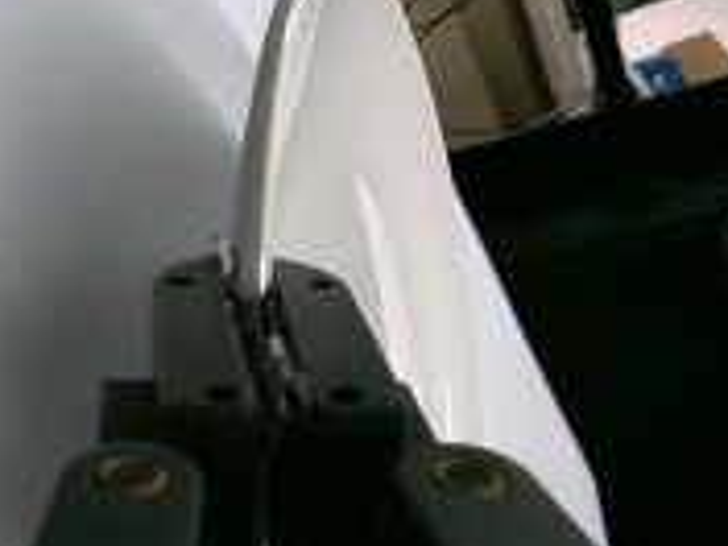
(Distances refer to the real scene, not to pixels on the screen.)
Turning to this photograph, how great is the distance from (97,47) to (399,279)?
0.414ft

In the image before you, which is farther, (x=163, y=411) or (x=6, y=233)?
(x=6, y=233)

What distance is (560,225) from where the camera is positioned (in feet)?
4.81

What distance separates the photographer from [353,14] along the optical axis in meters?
0.23

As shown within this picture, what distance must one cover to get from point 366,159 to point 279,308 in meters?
0.15

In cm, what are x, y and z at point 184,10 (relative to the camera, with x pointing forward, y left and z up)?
(22.7, 4.6, 6.8)

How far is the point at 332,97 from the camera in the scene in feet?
0.78

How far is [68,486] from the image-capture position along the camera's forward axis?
6.8 centimetres

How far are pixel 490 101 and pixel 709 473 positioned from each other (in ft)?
2.78

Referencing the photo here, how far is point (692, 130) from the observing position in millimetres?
1406

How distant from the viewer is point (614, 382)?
1469mm

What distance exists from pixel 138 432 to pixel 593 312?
4.723ft

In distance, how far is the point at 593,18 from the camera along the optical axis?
1429 millimetres

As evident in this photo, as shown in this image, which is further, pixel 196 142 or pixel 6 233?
pixel 196 142

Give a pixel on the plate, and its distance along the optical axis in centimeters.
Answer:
(349,167), 25.4 centimeters

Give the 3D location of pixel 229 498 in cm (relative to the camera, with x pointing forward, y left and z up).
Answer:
(8.3, 1.3, -2.1)

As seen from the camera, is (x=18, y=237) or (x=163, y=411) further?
(x=18, y=237)

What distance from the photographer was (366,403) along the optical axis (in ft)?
0.28
